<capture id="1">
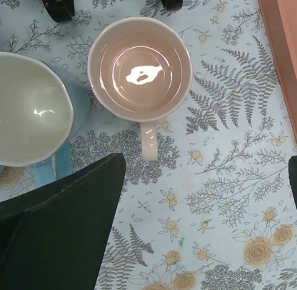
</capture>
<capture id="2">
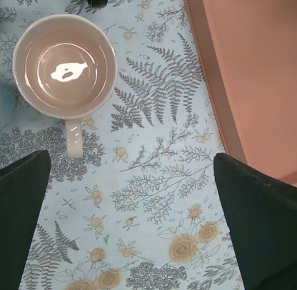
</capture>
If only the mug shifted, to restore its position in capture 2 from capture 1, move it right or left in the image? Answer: left
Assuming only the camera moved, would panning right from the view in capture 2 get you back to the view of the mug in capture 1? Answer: no
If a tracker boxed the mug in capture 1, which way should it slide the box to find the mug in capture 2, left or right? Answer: left
